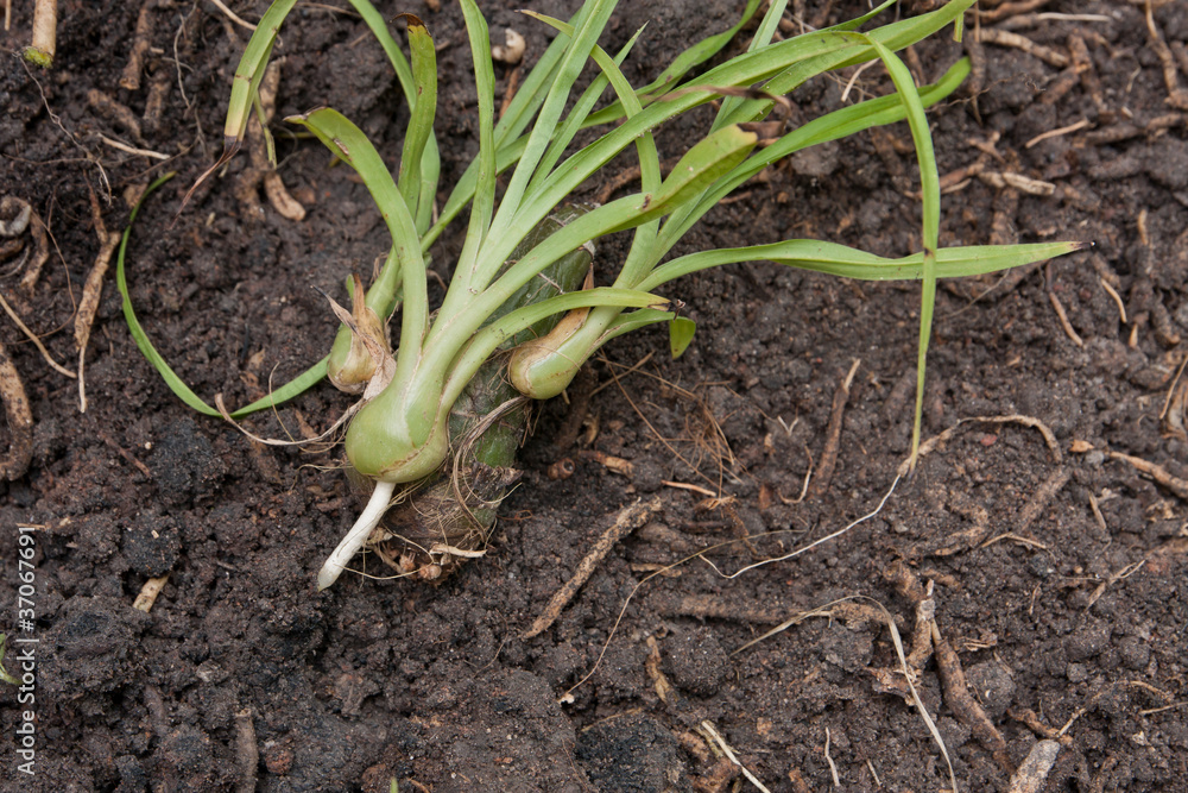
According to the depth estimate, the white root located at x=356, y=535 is 0.165 metres from the camera.
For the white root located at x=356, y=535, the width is 0.004 metres.
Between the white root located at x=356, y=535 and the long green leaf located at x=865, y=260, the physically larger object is the long green leaf.
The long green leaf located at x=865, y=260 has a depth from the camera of 0.163 metres.
